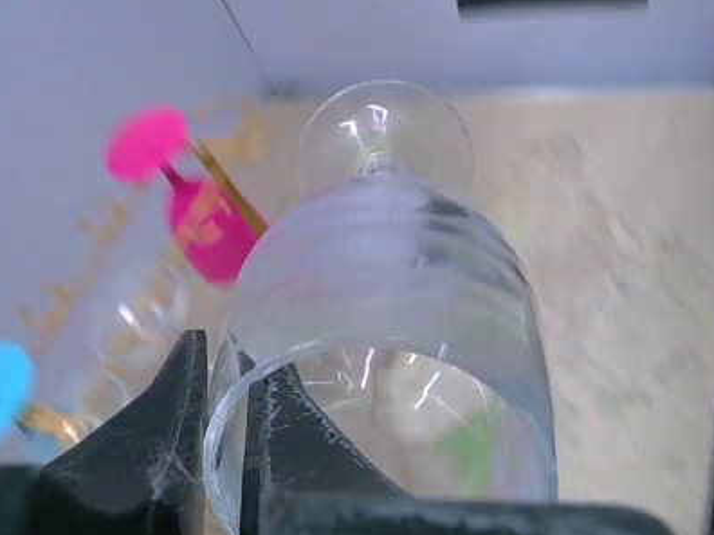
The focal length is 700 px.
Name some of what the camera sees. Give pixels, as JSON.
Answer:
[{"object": "clear wine glass", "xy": [397, 307]}]

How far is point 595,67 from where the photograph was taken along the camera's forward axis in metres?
0.908

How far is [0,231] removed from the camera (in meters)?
0.769

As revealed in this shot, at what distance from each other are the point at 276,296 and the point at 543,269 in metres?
0.649

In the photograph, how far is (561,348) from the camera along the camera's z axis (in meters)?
0.696

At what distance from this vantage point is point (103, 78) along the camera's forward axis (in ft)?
2.840

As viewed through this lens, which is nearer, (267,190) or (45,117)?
(45,117)

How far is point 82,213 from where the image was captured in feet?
2.829

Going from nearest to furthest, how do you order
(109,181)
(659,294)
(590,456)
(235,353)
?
1. (235,353)
2. (590,456)
3. (659,294)
4. (109,181)

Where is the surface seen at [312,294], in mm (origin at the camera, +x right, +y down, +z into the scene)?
(-9, 5, 136)

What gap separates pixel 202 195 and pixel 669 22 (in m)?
0.584

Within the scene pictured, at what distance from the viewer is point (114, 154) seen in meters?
0.540

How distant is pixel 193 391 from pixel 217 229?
50.2cm

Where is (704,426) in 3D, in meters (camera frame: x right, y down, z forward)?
(0.284, 0.130, 0.615)

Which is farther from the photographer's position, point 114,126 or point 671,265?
point 114,126

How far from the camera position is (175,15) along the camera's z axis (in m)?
0.959

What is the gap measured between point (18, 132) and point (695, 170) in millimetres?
745

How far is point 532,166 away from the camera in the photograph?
840 millimetres
